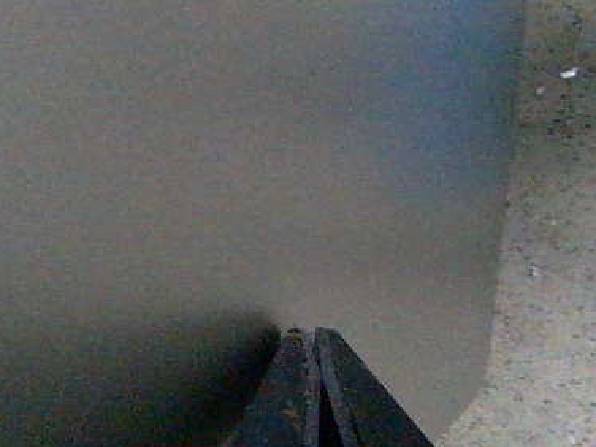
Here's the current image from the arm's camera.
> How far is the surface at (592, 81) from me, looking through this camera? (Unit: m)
Estimated at 0.234 meters.
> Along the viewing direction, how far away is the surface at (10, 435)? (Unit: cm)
About 6.8 centimeters from the camera.
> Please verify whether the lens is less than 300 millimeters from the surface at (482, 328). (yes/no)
Yes.
